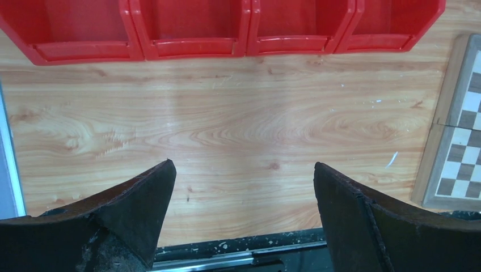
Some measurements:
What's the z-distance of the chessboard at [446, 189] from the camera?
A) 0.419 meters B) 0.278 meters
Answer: A)
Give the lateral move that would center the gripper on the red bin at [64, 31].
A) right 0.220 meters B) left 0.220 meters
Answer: B)
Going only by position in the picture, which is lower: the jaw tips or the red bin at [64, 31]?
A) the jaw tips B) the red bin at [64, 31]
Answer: A)
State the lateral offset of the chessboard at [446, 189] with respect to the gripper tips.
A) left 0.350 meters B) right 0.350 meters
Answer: B)
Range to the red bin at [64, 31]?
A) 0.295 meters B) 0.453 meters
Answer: A)
